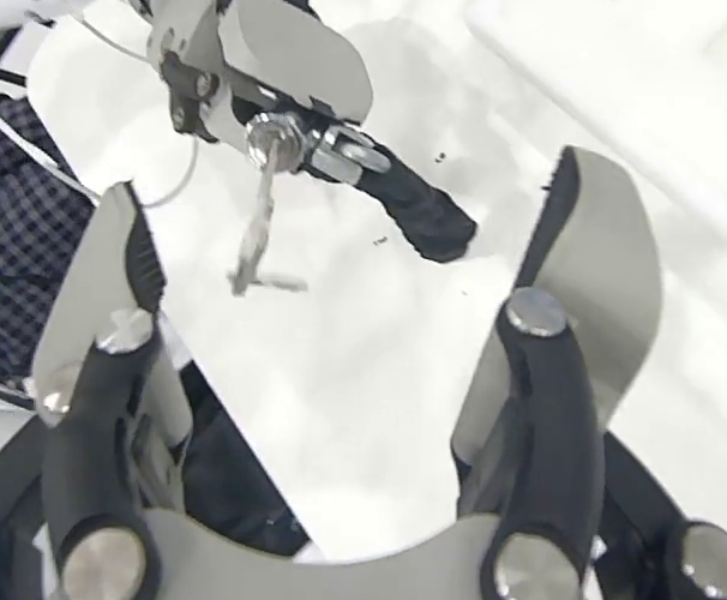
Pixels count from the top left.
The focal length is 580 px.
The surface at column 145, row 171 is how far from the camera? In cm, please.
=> About 55.9 cm from the camera.
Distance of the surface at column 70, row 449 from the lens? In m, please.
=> Maybe 0.076 m.
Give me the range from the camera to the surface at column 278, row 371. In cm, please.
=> Maybe 50.8 cm.
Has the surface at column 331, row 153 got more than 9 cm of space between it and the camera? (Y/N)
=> Y
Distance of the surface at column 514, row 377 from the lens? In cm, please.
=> It's about 8.6 cm away.
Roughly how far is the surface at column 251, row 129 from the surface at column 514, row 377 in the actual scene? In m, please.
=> The distance is about 0.116 m.
